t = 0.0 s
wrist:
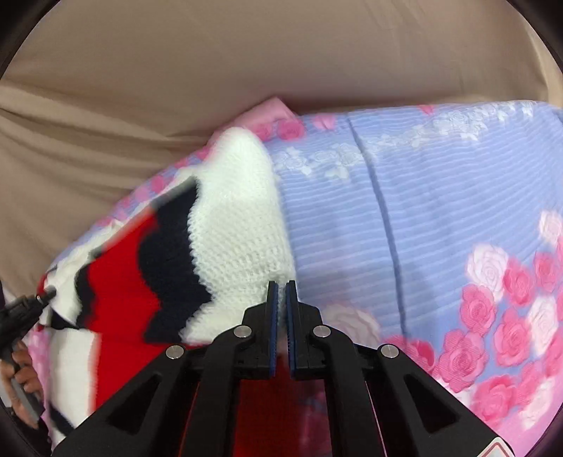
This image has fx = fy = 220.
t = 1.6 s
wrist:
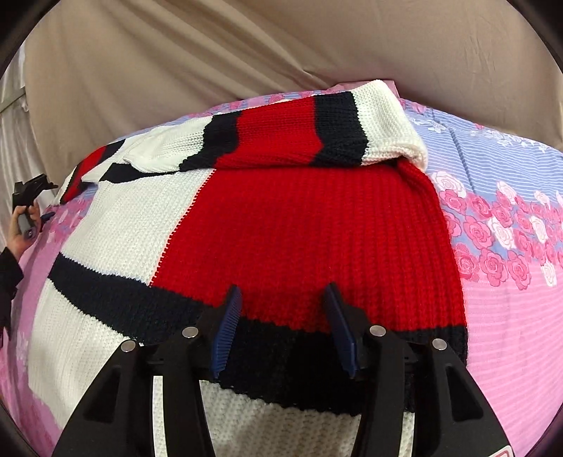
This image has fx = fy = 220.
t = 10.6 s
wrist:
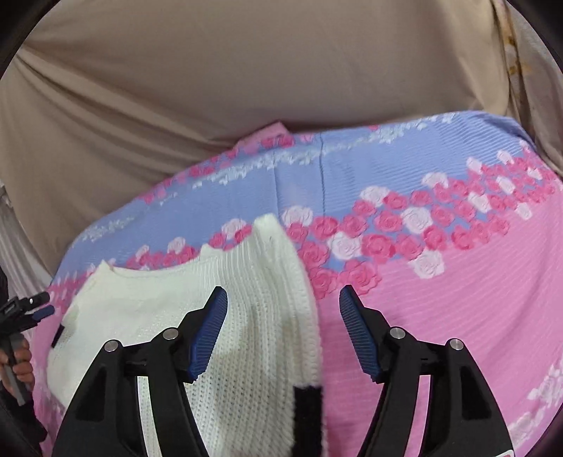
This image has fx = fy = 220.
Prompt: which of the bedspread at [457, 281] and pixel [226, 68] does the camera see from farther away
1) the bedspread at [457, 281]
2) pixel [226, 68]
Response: 2)

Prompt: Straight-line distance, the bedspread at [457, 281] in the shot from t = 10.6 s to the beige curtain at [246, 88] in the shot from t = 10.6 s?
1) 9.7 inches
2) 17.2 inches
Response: 2)

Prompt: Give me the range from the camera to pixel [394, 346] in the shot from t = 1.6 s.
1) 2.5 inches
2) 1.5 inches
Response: 1)

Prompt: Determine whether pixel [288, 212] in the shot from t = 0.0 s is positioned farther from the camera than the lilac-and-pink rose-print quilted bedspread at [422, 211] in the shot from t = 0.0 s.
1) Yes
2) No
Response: 1)

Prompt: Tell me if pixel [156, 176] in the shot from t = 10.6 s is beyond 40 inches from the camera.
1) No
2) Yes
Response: 1)

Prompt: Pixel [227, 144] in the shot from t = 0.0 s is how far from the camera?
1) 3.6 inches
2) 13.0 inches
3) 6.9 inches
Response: 3)

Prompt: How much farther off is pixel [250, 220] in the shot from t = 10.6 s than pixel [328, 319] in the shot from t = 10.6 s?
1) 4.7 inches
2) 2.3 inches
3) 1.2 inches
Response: 1)

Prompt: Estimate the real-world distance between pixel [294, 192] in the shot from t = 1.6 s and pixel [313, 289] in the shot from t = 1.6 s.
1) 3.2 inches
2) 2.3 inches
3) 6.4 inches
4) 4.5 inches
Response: 1)

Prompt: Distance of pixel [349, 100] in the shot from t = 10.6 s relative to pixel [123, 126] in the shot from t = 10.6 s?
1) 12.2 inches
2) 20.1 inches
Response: 2)

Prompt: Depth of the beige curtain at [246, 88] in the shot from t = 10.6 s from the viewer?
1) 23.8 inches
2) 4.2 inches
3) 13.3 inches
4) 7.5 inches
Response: 3)

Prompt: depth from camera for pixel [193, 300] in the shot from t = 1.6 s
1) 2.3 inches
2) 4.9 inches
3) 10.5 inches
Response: 2)

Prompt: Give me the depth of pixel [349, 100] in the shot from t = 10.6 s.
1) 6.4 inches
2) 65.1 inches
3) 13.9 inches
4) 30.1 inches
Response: 3)

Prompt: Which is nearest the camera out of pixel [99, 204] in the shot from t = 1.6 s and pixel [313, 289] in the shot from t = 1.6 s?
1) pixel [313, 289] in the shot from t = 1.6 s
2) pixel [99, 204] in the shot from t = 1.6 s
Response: 1)

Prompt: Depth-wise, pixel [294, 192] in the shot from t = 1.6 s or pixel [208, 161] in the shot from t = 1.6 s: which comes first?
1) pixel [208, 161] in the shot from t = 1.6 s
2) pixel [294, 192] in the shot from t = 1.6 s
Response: 2)

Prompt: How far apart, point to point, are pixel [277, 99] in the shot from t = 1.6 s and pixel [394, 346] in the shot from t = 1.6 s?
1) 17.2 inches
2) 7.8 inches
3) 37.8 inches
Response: 1)

